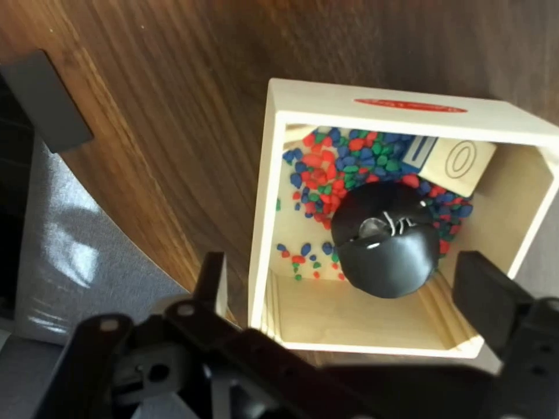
<question>How far is the point at <7, 96> away from the small pale block seen at <458, 166>?
A: 544.4 centimetres B: 211.6 centimetres C: 131.9 centimetres D: 339.4 centimetres</question>
<answer>C</answer>
<question>How far is the small pale block seen at <458, 166> from me, looking through this camera?
A: 49.4 centimetres B: 14.1 centimetres C: 21.4 centimetres D: 32.5 centimetres</question>
<answer>C</answer>
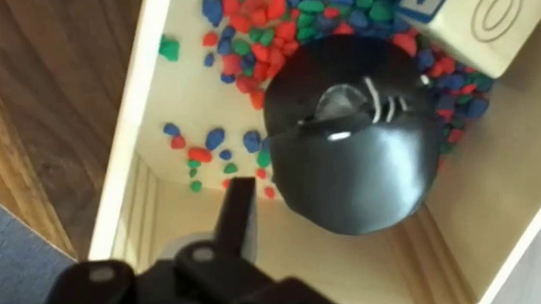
<question>How far is the lettered wooden block seen at <484, 7> away from the point at <158, 15>?
A: 36.5 centimetres B: 9.3 centimetres C: 72.2 centimetres D: 18.4 centimetres</question>
<answer>B</answer>
<question>How far is the lettered wooden block seen at <484, 7> from me, looking through this camera?
A: 4.2 centimetres B: 2.2 centimetres C: 8.1 centimetres D: 15.7 centimetres</question>
<answer>D</answer>
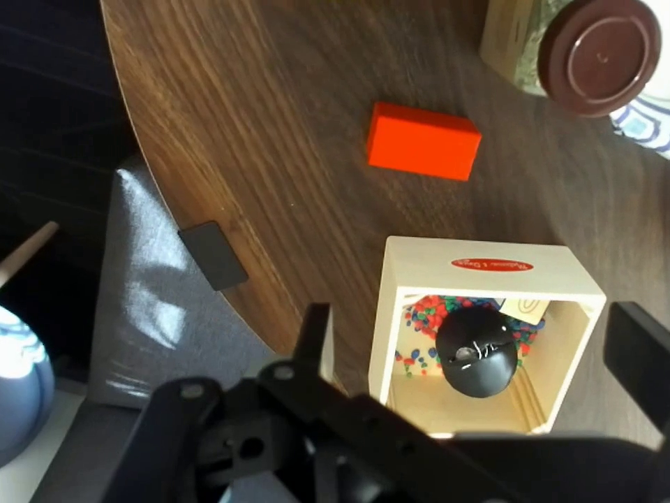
<question>How far is the red block seen at <424, 143> away from the point at <651, 90>?
A: 13.5 centimetres B: 8.3 centimetres</question>
<answer>A</answer>
<question>How far is the red block seen at <424, 143> from me, looking through this camera?
A: 17.0 centimetres B: 28.2 centimetres</question>
<answer>B</answer>
